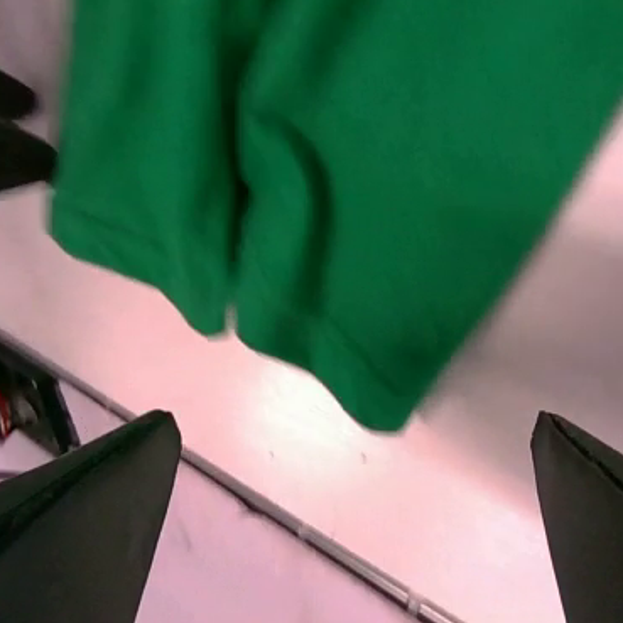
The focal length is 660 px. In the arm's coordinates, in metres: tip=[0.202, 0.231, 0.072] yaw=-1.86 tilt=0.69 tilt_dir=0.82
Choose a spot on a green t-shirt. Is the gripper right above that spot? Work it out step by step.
Green t-shirt: pixel (328, 135)
Going straight down, the gripper lands at: (479, 322)
Offset right in the image ≈ -0.050 m
Offset up in the image ≈ 0.043 m
Image right, in the arm's axes = (cos(yaw), sin(yaw)) = (cos(-1.86), sin(-1.86)) = (-0.285, -0.958)
Image up, in the arm's axes = (-sin(yaw), cos(yaw)) = (0.958, -0.285)
Move = offset right × image right + offset up × image up = -0.050 × (-0.285, -0.958) + 0.043 × (0.958, -0.285) = (0.055, 0.036) m
Goal = tip + move = (0.202, 0.231) + (0.055, 0.036) = (0.257, 0.267) m
Length of the move = √(0.055² + 0.036²) = 0.066 m
Lined up (within 0.02 m)? 0.066 ≥ 0.02, so no
